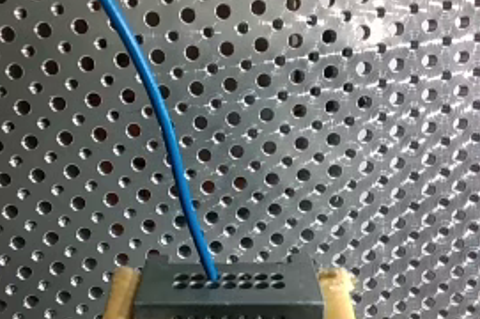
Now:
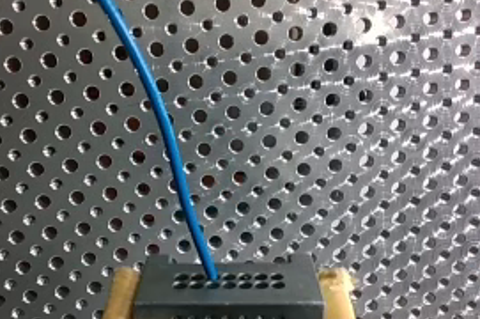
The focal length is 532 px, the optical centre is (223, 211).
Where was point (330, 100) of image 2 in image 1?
[329, 106]
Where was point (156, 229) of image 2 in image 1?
[157, 234]
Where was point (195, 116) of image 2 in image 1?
[196, 122]
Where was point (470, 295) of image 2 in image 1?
[468, 299]
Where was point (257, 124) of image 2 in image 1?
[257, 131]
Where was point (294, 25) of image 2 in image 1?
[294, 32]
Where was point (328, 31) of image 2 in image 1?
[328, 38]
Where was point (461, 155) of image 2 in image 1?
[459, 160]
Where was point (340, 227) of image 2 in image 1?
[340, 232]
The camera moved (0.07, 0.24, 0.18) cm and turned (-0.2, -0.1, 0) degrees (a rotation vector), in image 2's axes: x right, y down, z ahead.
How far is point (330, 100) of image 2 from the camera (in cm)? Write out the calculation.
Match in image 1: (329, 106)
Lens distortion: small
With the camera's turn undone = (329, 106) rotated by (0.2, 0.1, 0) degrees = (330, 104)
Disparity in y = 104 − 100 = 4 px, too small to triangulate
Depth by eye ≈ 31.6 cm
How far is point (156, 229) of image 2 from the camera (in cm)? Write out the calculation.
Match in image 1: (157, 234)
Lens distortion: small
With the camera's turn undone = (157, 234) rotated by (0.2, 0.1, 0) degrees = (158, 232)
Disparity in y = 232 − 229 = 3 px, too small to triangulate
Depth by eye ≈ 32.2 cm
